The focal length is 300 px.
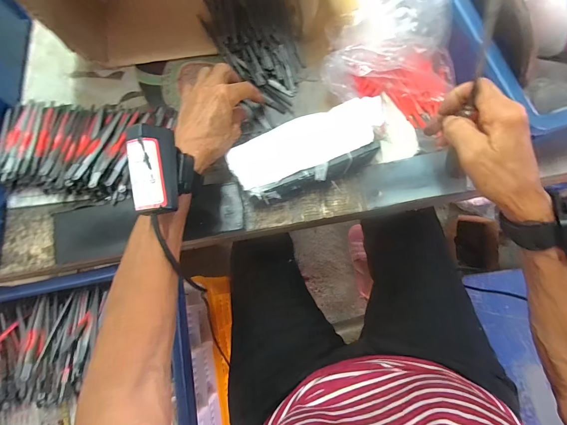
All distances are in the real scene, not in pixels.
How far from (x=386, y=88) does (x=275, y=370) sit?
15.58 inches

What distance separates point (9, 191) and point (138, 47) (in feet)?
0.812

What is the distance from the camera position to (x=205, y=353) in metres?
0.645

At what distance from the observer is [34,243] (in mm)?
349

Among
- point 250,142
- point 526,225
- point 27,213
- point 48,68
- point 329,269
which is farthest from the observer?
point 329,269

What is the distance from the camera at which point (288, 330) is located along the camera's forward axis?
0.441 m

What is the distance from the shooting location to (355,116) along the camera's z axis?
12.66 inches

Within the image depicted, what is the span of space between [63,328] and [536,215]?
527 mm

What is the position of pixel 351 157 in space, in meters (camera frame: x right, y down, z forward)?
(0.071, -0.058, 0.318)

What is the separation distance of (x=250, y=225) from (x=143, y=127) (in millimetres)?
157

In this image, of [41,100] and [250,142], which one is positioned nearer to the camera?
[250,142]

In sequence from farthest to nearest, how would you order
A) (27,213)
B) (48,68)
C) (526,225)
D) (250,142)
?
(48,68) > (27,213) > (250,142) > (526,225)

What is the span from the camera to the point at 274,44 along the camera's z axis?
0.380m

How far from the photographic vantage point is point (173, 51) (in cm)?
43.5

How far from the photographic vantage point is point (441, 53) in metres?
0.336

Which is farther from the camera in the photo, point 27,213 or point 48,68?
point 48,68

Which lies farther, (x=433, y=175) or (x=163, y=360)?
(x=433, y=175)

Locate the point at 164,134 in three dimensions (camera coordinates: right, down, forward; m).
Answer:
(-0.096, -0.063, 0.242)

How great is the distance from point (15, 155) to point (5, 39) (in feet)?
0.504

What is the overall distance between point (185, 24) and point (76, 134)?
236mm

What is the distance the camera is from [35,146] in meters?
0.353

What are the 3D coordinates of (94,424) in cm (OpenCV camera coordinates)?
(-12.6, 14.2, 20.1)

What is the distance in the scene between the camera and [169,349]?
10.02 inches
